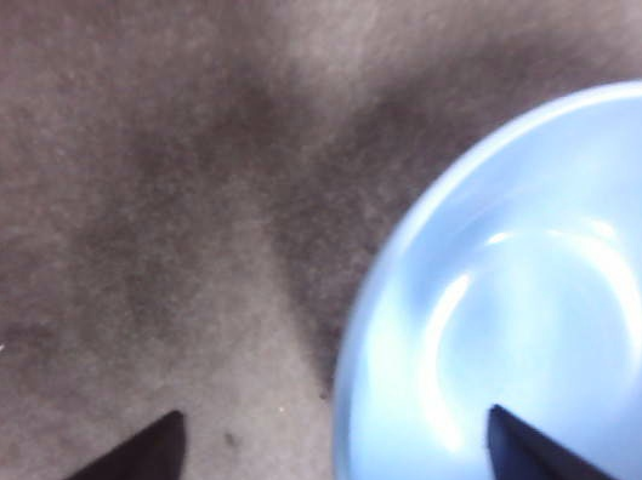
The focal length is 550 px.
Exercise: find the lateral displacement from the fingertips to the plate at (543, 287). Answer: The side offset from the fingertips to the plate works out to 0.057 meters right.
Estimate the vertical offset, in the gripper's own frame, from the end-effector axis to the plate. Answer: According to the wrist camera, the plate sits relative to the claw's center line at 0.017 meters up.
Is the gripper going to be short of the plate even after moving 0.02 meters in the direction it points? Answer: Yep.
